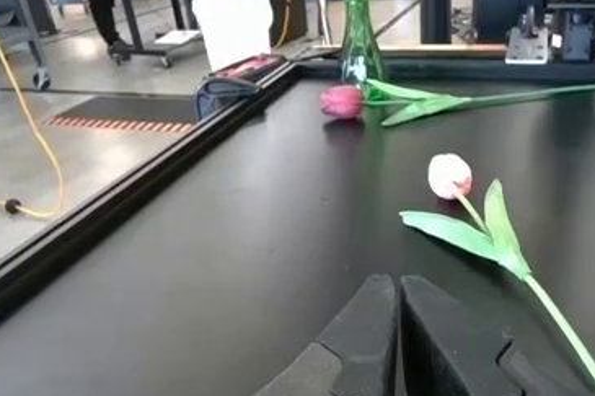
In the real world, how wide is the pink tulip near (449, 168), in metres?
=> 0.034 m
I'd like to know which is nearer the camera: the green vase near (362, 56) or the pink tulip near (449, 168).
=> the pink tulip
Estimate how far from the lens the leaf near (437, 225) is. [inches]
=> 14.4 in
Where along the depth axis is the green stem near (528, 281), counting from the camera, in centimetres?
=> 30.4 cm
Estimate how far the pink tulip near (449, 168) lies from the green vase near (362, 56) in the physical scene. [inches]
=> 10.0 in
